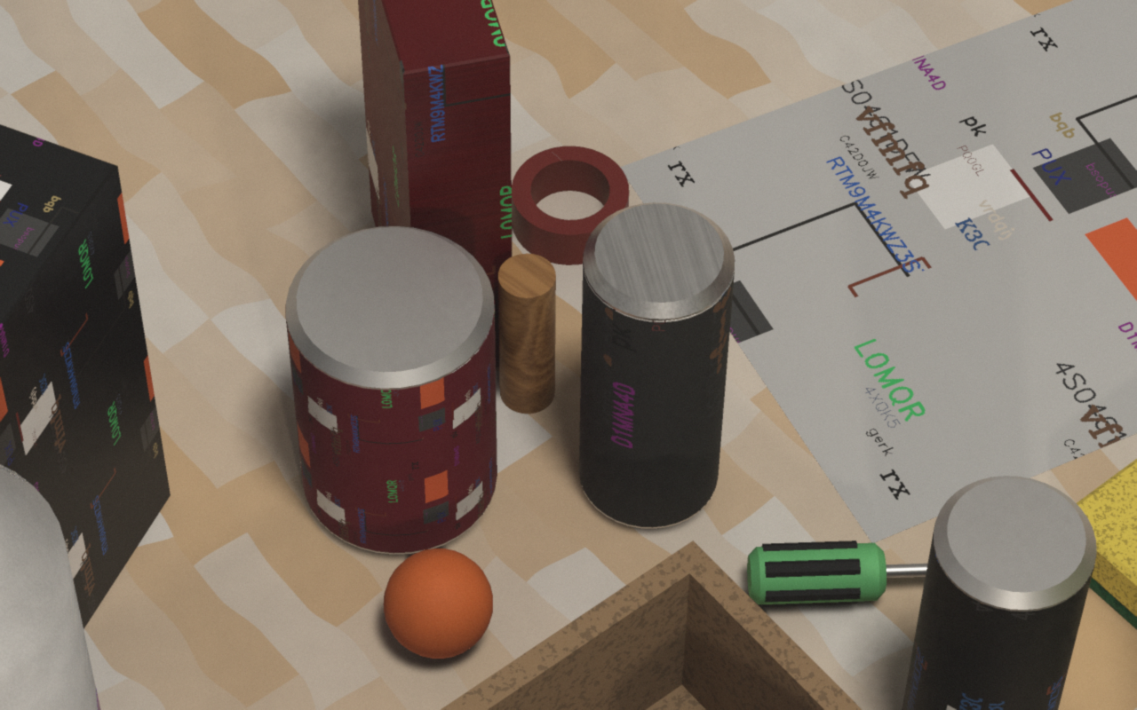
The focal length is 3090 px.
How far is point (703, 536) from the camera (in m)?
1.165
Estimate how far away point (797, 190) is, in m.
1.271
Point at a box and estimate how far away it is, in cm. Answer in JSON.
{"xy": [440, 123], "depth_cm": 109.5}
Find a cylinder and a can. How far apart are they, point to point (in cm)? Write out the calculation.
Cylinder: at (527, 333), depth ~ 116.0 cm
Can: at (654, 363), depth ~ 108.2 cm
Gap in the image plane ~ 4.7 cm
Depth gap = 116.0 - 108.2 = 7.8 cm
Total distance = sqrt(gap in the image plane**2 + depth gap**2) = sqrt(4.7**2 + 7.8**2) = 9.1 cm
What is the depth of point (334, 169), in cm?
127.6
